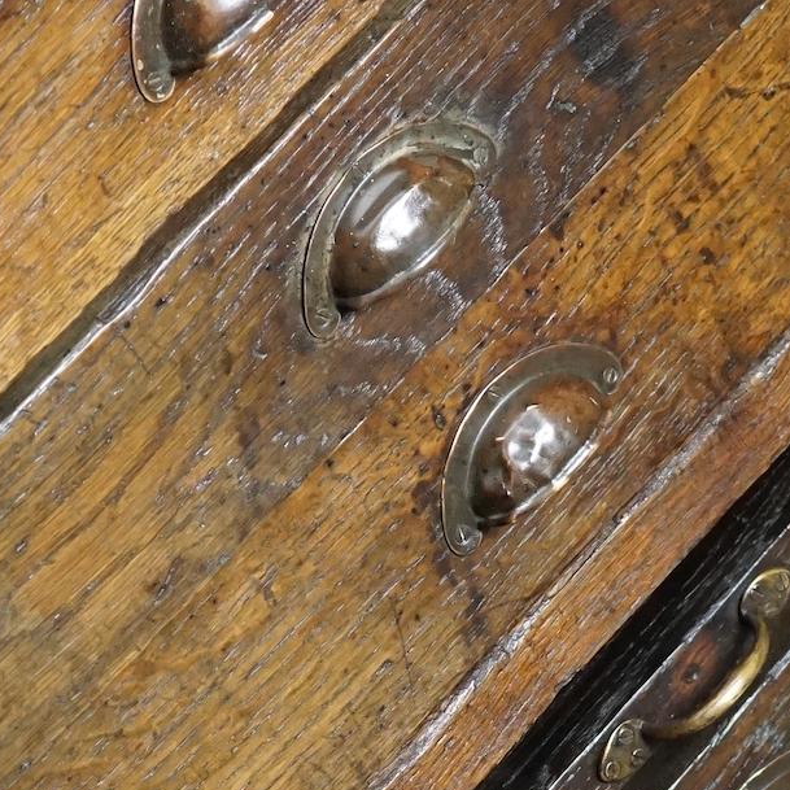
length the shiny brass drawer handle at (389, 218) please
My estimate is 0.08 m.

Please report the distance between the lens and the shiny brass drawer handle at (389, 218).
Close to 1.61 m.

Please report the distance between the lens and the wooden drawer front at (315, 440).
Somewhere near 1.63 m.

